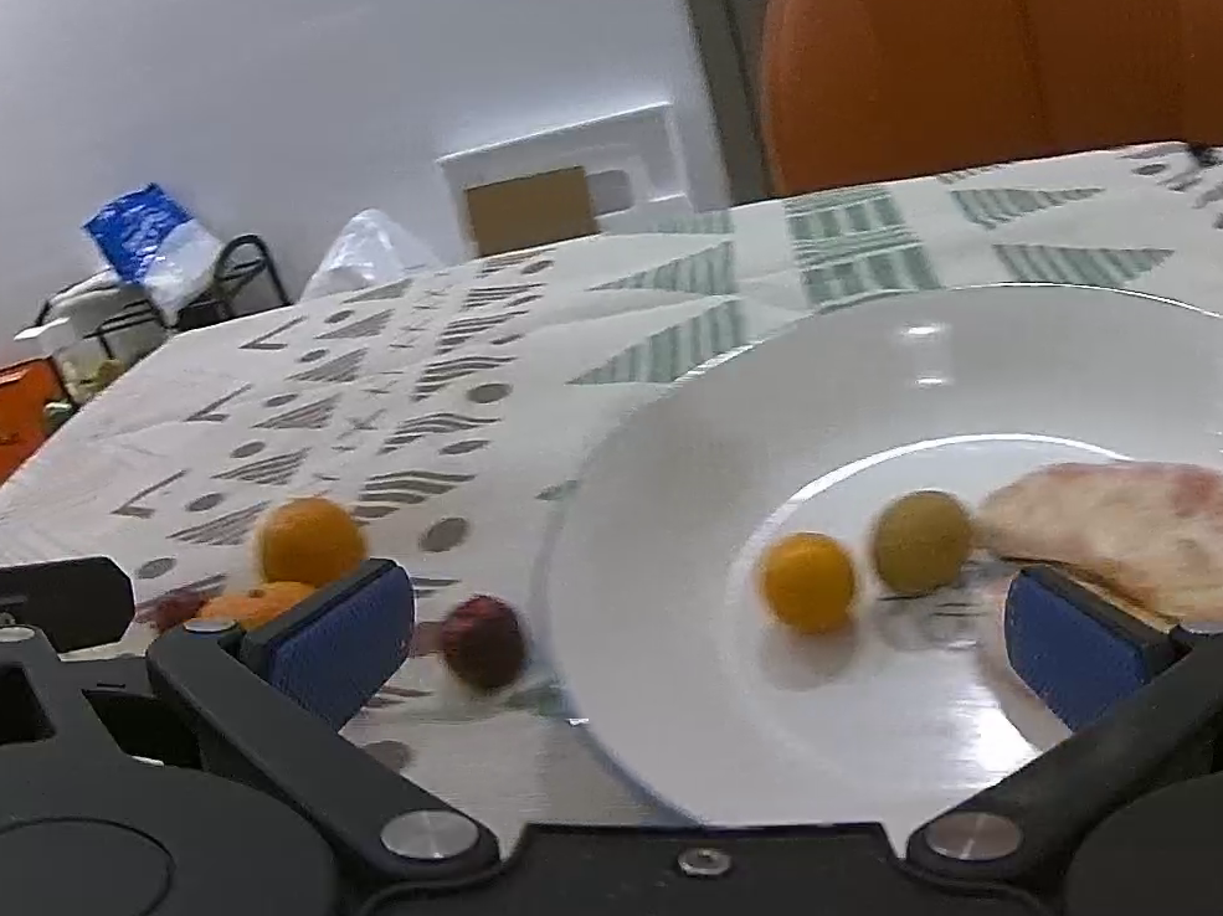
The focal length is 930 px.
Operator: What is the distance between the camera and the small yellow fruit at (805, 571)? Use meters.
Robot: Approximately 0.218 m.
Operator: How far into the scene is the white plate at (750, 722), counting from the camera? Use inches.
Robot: Approximately 7.8 in.
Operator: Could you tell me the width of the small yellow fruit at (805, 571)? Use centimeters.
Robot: Approximately 2.4 cm.
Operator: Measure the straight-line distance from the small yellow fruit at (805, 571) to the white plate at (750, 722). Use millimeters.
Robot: Approximately 39 mm.
